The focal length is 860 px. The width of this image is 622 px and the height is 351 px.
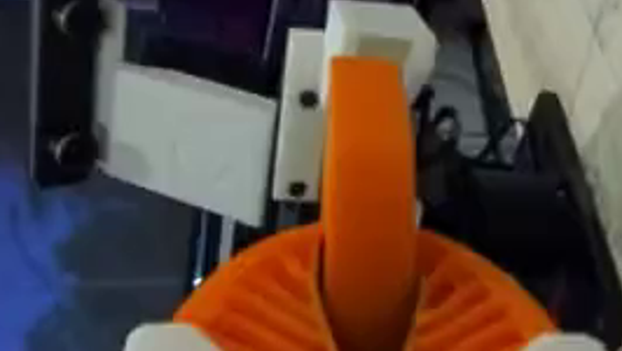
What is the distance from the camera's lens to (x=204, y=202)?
39.4 cm

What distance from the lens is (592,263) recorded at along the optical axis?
469 millimetres

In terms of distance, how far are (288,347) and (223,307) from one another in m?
0.02

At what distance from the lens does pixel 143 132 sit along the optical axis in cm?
40.3

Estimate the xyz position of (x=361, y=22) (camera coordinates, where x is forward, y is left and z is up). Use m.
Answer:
(0.316, -0.019, 0.056)

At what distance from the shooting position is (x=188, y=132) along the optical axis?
393 millimetres

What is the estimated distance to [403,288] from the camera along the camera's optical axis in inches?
6.68

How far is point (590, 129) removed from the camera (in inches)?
20.23

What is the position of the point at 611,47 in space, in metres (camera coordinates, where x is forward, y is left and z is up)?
(0.494, -0.175, 0.074)

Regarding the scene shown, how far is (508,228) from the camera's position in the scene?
48.9 centimetres

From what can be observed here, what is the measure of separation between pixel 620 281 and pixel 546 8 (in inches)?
9.28

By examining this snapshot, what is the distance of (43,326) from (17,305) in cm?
9.9

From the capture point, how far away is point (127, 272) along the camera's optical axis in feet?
8.52

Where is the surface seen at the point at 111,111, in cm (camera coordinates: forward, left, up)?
(40.8, 9.4, 3.0)

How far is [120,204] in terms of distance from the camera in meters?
2.74

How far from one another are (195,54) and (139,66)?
0.147 feet
